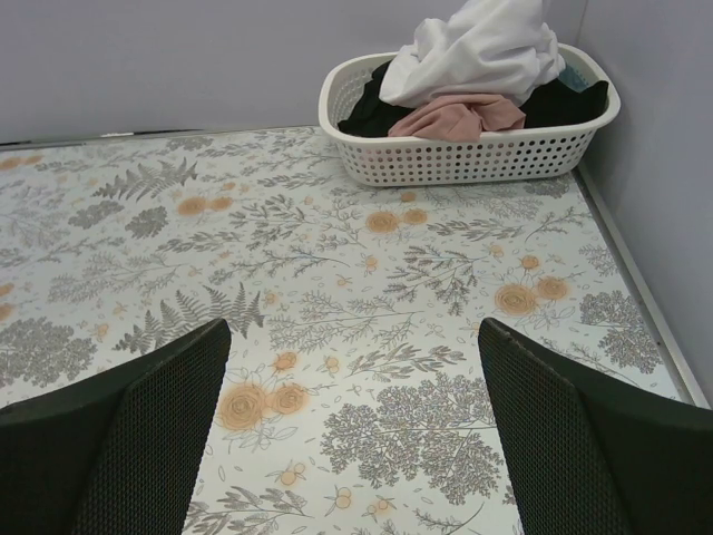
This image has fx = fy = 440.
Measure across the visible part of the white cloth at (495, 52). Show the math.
Real size ≈ 19.2 cm
Edge pixels: (398, 55), (557, 51)
Size in the image = √((557 - 398)² + (55 - 51)²) = 159 px
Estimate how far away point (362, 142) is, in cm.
49.4
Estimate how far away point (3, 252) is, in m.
0.566
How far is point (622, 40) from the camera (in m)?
0.507
